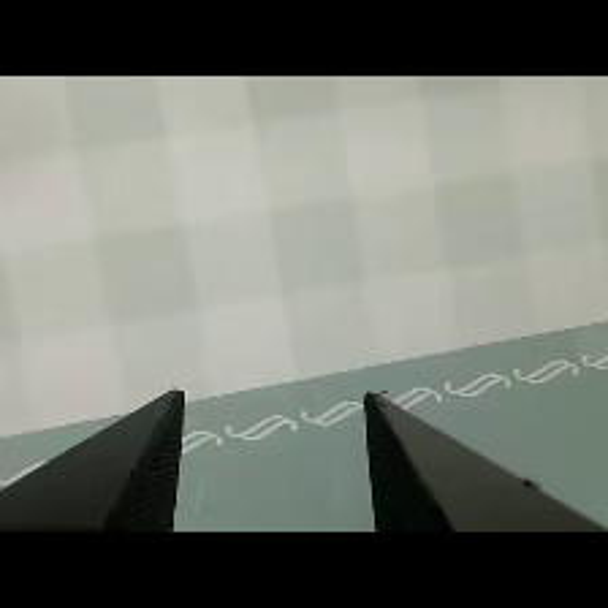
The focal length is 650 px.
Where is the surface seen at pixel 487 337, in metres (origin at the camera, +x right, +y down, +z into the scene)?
(0.097, 0.011, 0.310)

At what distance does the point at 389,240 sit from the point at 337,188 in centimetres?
3.4

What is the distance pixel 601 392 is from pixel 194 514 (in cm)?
20.4

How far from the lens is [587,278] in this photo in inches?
12.40

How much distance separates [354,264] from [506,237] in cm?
7.5

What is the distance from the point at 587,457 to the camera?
318 millimetres

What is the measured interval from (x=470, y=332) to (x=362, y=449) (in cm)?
7.5

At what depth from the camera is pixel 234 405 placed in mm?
297

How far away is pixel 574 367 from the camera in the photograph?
0.32 m

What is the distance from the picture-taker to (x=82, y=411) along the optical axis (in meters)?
0.29

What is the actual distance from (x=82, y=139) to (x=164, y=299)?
0.08 meters

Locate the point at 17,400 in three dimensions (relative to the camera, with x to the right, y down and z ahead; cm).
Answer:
(-11.7, 3.8, 28.6)

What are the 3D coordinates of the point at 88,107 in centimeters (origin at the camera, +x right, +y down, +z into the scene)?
(-8.5, -9.1, 28.5)

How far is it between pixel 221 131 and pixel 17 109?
0.09 m

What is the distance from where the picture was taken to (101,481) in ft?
0.26

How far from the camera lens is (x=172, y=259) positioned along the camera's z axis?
0.957ft

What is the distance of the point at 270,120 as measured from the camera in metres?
0.29

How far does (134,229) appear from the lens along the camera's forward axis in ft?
0.95
